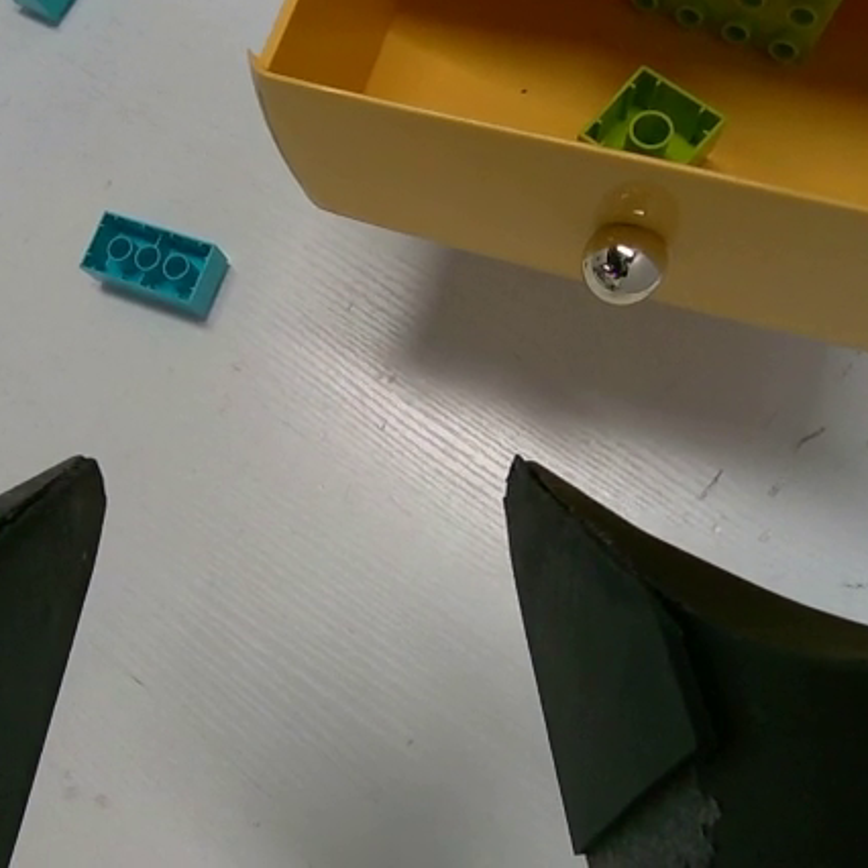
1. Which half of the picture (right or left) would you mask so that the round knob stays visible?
left
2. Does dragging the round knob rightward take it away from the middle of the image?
yes
